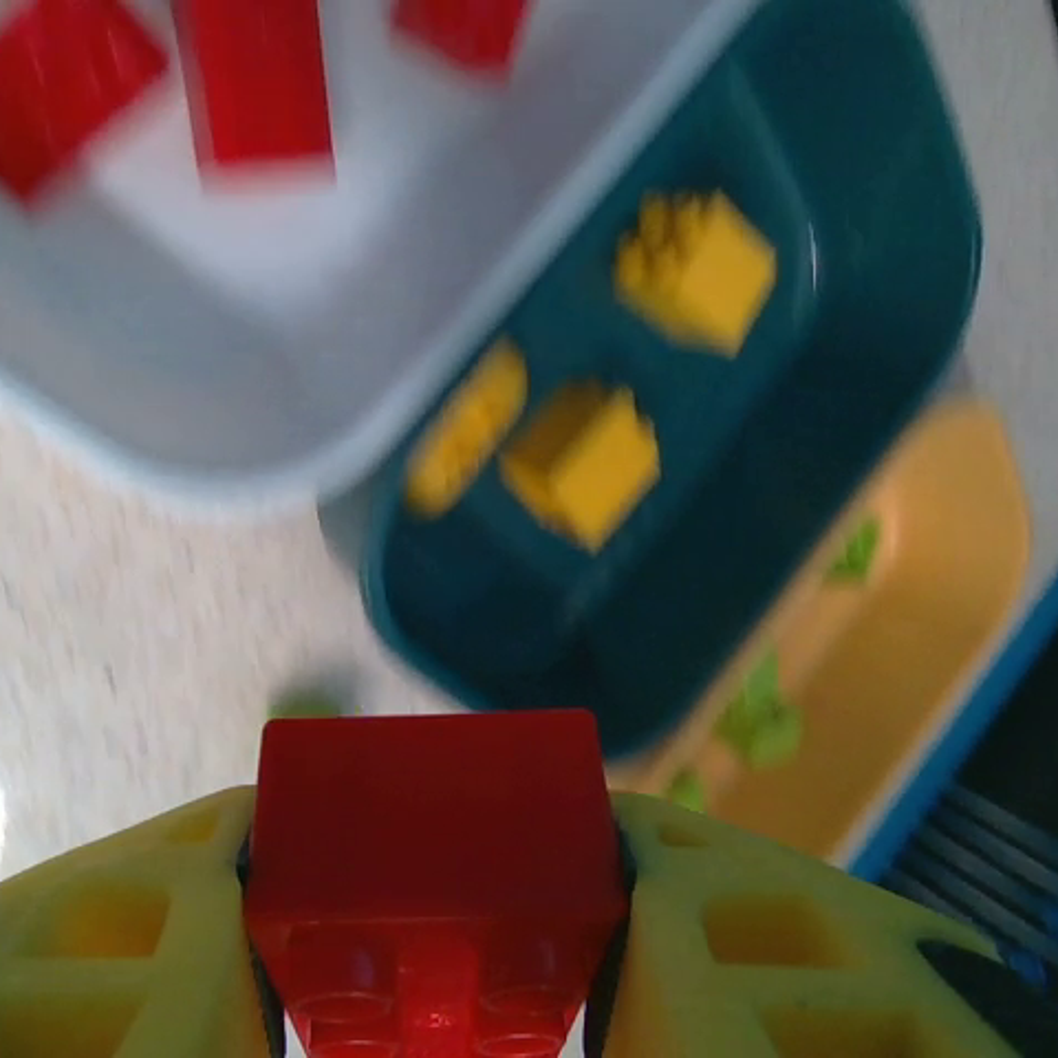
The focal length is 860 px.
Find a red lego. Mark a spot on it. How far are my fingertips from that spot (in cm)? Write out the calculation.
Where the fingertips would meet: pixel (436, 843), depth ≈ 9.3 cm
Red lego: pixel (422, 920), depth ≈ 7.0 cm
Ahead = object depth − fingertip depth = 7.0 − 9.3 = -2.3 cm
Right of the fingertips ≈ -0.2 cm
Down from the fingertips ≈ -0.2 cm
Straight-line distance = √(ahead² + right² + down²) = √((-2.3)² + (-0.2)² + (-0.2)²) = 2.3 cm
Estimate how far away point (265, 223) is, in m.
0.24
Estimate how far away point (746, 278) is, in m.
0.29
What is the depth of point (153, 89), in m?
0.20
